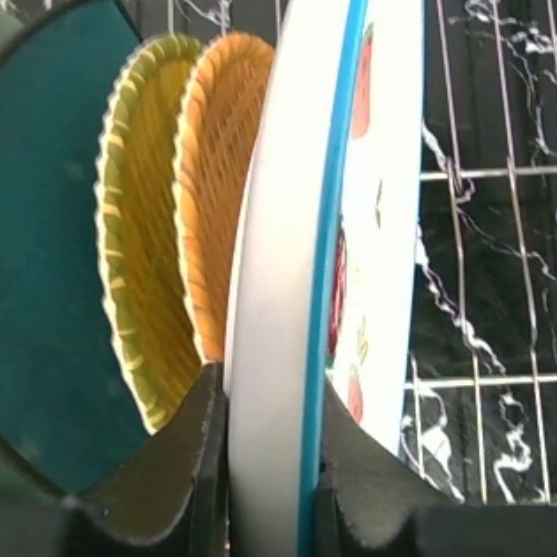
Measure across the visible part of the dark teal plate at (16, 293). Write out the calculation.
Real span ≈ 13.7 cm
Edge pixels: (11, 41), (20, 464)
Apparent span = sqrt((20 - 11)^2 + (464 - 41)^2) = 423 px
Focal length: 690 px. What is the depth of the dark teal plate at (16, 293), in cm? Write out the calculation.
Depth = focal length * real span / apparent span = 690 * 13.7 / 423 = 22.3 cm
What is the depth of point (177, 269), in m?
0.222
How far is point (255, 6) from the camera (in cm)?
41.1
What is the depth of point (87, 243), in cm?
26.1
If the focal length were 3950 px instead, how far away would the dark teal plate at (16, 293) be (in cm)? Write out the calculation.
Depth = focal length * real span / apparent span = 3950 * 13.7 / 423 = 127.9 cm
